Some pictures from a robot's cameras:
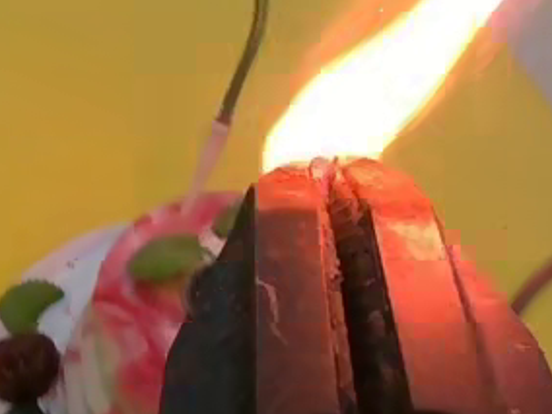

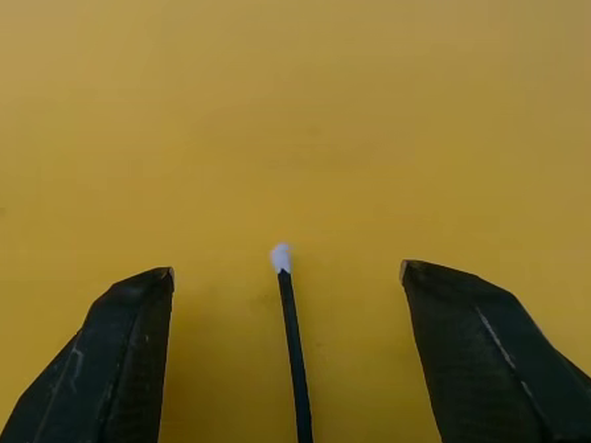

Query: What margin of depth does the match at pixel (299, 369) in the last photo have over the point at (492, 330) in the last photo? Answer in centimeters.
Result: 2.8 cm
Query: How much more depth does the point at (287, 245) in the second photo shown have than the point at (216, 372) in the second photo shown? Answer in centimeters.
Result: 2.3 cm
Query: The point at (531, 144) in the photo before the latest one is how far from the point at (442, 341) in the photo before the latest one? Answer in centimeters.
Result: 34.9 cm
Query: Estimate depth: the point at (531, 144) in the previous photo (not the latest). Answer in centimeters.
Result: 39.3 cm
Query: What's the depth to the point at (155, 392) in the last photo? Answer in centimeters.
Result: 8.2 cm
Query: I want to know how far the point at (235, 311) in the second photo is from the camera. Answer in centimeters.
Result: 10.9 cm
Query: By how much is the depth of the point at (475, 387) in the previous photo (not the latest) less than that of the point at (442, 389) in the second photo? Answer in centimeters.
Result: 2.4 cm
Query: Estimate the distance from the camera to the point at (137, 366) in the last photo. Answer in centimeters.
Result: 6.9 cm
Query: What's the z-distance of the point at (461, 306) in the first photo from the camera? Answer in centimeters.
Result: 7.1 cm
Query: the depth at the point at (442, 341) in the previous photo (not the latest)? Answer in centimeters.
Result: 6.7 cm
